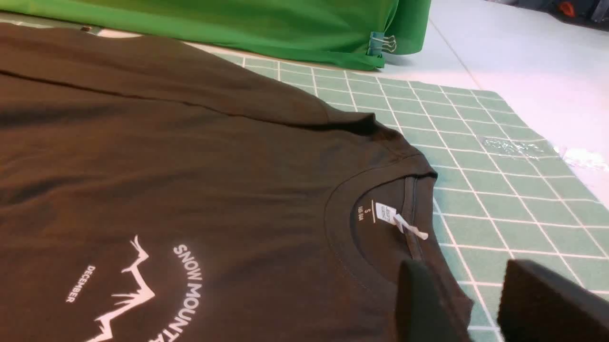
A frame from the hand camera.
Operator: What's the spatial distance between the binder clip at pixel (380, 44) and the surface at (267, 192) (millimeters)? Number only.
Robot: 363
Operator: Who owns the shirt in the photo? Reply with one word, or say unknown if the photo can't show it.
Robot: Unknown
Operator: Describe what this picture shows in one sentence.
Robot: A dark brown shirt with white printed lettering and a mountain-like design lies on a green surface with a white grid, with bright green fabric behind it and dark, blurry gripper parts at the bottom right.
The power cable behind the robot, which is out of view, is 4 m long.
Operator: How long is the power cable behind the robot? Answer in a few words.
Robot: It is 4 m long.
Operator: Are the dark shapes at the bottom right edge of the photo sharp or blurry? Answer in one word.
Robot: Blurry
